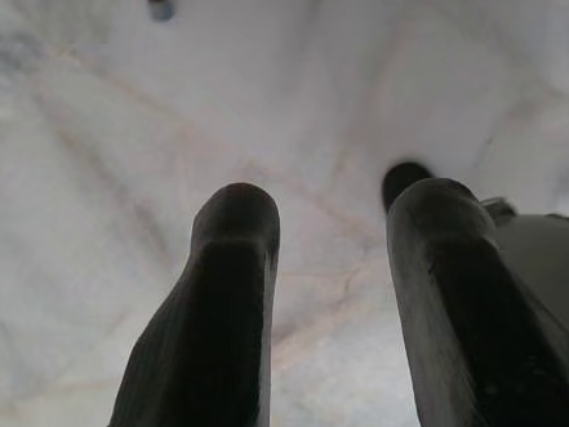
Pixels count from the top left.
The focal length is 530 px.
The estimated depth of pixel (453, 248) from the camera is 7cm.
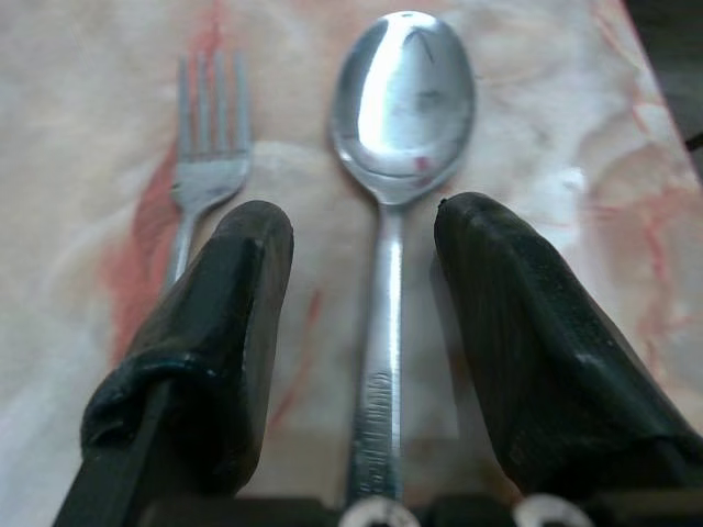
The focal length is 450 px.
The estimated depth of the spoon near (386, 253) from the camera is 10cm.
